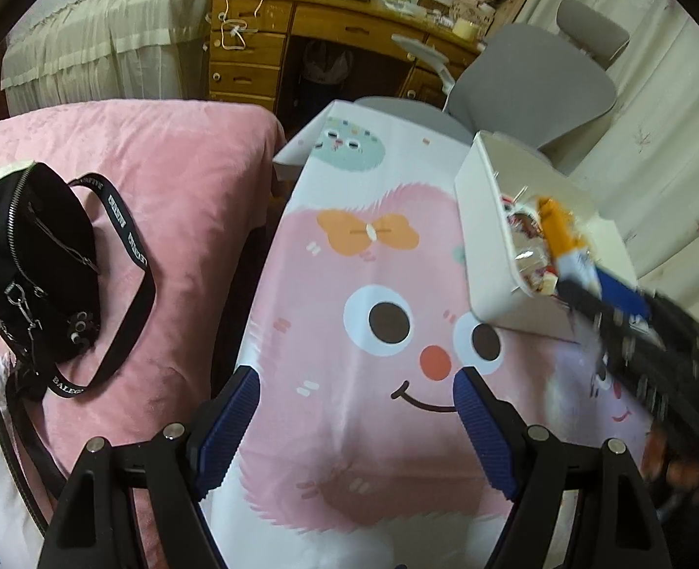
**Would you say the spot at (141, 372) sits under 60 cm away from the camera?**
yes

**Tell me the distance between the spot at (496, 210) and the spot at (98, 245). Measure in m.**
0.56

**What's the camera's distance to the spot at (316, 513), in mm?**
183

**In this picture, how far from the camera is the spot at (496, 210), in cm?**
27

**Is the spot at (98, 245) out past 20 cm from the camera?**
yes

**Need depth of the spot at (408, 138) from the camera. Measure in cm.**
43

